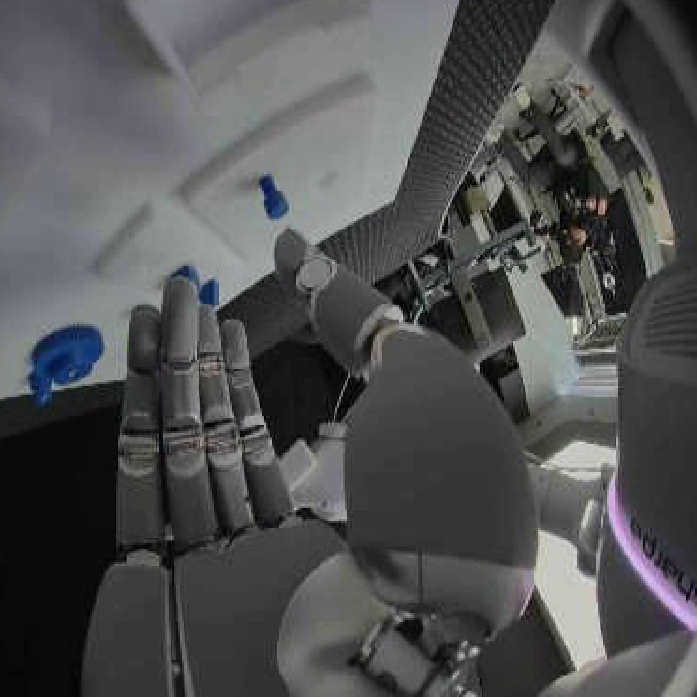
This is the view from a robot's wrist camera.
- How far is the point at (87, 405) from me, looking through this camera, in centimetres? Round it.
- 22 cm
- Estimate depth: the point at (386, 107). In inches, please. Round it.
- 5 in
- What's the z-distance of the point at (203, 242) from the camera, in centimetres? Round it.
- 15 cm
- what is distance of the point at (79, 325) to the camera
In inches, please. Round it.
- 4 in
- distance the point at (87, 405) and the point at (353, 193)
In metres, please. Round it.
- 0.40 m
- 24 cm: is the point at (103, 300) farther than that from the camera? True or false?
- false
